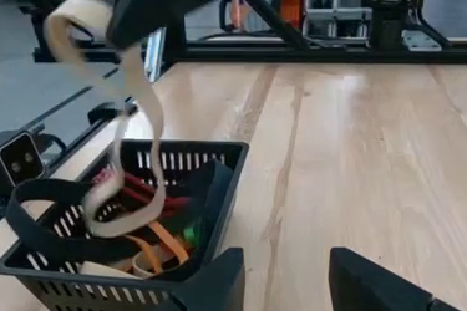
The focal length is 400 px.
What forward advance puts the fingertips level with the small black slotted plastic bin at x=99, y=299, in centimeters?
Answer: It's 8.2 cm.
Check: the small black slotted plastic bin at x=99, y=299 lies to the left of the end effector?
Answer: yes
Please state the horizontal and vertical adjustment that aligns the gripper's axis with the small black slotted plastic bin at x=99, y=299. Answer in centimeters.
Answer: The gripper should go 8.8 cm to the left and 7.1 cm down.
